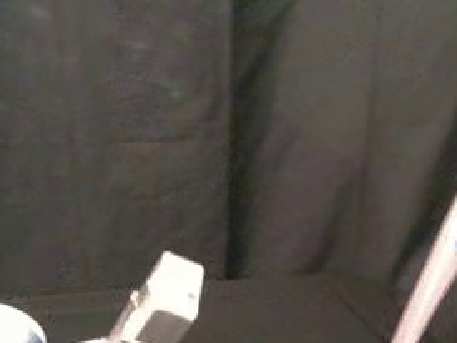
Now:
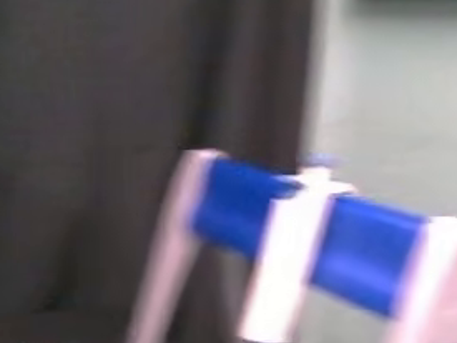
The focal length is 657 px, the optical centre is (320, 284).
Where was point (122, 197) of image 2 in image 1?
[388, 171]
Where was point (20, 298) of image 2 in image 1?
[286, 260]
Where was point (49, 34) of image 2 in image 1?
[338, 10]
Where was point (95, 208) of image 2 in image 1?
[362, 181]
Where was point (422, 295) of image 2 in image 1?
out of view
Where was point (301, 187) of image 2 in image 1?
out of view
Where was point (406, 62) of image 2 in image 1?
out of view
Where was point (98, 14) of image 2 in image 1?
out of view
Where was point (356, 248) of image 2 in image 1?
out of view
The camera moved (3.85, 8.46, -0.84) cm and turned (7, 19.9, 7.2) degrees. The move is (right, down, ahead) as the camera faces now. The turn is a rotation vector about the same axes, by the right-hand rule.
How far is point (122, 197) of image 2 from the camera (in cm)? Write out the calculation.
Same point in image 1: (388, 171)
Lens distortion: small
Corrected for the turn = (388, 171) rotated by (-7, -19.9, -7.2) degrees = (147, 258)
Parallax in y = 258 − 197 = 61 px
Pixels from centre = 258 − 284 = -26 px
Depth = (focal length × move down − pixels from centre × move ahead) ÷ parallax = (657 × 8.46 − (-26) × (-0.84)) ÷ 61 = (5558.22 − 21.84) ÷ 61 = 5536.38 ÷ 61 = 90.8 cm
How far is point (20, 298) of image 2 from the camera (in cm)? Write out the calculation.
Same point in image 1: (286, 260)
Lens distortion: small
Corrected for the turn = (286, 260) rotated by (-7, -19.9, -7.2) degrees = (45, 363)
Parallax in y = 363 − 298 = 65 px
Pixels from centre = 363 − 284 = 79 px
Depth = (focal length × move down − pixels from centre × move ahead) ÷ parallax = (657 × 8.46 − 79 × (-0.84)) ÷ 65 = (5558.22 − (-66.36)) ÷ 65 = 5624.58 ÷ 65 = 86.5 cm
